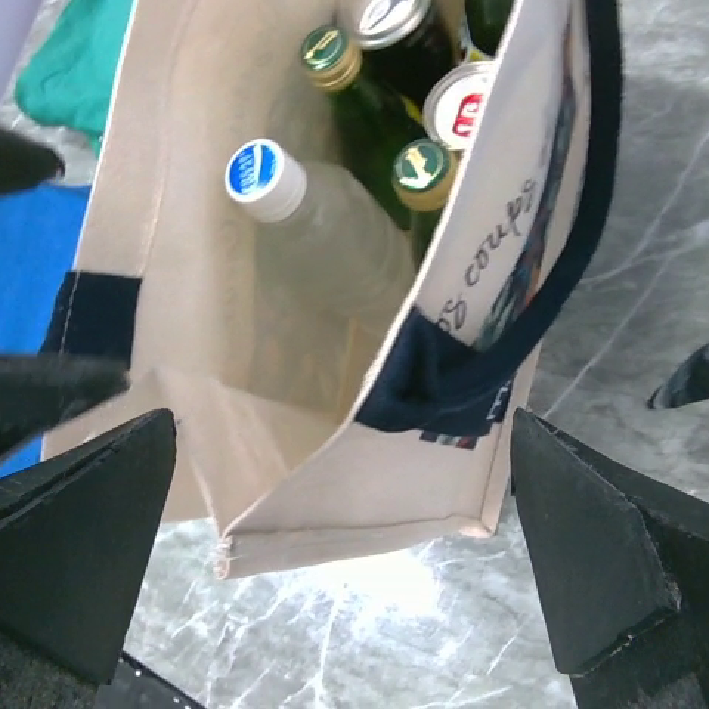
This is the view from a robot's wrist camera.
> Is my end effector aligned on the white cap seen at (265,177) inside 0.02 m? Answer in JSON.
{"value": false}
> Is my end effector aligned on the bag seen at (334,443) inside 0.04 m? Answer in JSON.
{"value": true}
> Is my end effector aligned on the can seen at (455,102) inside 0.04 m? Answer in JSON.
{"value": false}
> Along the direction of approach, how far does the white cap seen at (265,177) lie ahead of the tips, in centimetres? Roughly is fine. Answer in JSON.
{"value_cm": 13}
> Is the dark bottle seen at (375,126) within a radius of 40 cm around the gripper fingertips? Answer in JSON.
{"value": true}
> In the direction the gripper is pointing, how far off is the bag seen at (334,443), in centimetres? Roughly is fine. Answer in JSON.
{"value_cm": 1}
